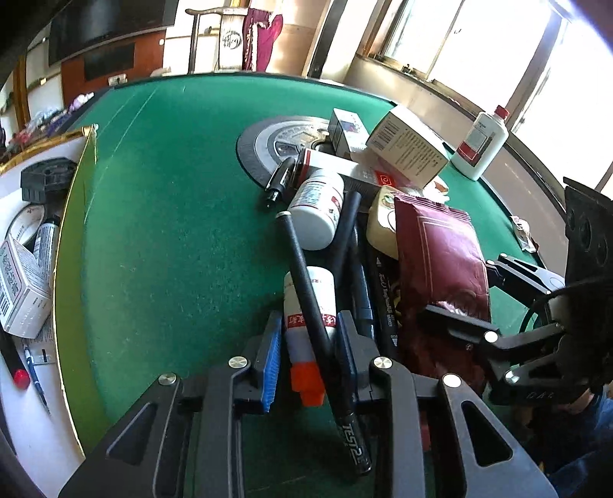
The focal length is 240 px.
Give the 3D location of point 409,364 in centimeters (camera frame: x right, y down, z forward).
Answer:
(5.8, 5.9, 11.5)

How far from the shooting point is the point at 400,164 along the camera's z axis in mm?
190

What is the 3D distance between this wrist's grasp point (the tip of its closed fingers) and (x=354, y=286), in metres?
0.034

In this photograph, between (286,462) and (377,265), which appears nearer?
(286,462)

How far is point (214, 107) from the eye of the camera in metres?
0.260

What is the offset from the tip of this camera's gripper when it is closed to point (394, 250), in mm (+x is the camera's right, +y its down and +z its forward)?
(58, -41, 18)

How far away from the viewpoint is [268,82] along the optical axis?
0.391 metres

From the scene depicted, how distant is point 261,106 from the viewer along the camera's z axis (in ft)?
0.957

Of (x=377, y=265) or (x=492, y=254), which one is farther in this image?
(x=492, y=254)

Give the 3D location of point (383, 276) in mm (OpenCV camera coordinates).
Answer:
(49, 10, 144)

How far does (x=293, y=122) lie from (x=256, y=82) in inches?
8.74

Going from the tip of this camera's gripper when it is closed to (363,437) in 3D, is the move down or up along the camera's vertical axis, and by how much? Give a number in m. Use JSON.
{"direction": "down", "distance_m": 0.036}

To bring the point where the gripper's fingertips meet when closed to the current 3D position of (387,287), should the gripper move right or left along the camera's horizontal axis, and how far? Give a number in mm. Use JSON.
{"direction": "right", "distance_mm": 50}

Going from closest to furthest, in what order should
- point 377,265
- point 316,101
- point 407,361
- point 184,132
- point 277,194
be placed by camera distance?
point 407,361 → point 377,265 → point 277,194 → point 184,132 → point 316,101

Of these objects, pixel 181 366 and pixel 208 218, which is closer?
pixel 181 366

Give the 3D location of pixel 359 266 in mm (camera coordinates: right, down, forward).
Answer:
(32, 4, 142)

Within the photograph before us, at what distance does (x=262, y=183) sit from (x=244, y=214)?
40 millimetres

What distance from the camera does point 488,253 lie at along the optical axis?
23.9 centimetres

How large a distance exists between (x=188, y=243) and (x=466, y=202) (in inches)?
14.75

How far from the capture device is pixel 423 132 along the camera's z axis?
177mm

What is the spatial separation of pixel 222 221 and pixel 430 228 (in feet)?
0.450

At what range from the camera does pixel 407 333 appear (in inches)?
4.80

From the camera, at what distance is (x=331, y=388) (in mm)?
86

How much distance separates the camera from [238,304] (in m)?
0.124

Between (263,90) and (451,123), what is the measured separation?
1.225 m

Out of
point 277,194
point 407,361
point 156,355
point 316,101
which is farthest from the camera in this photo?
point 316,101

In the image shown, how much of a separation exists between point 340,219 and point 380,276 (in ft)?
0.146
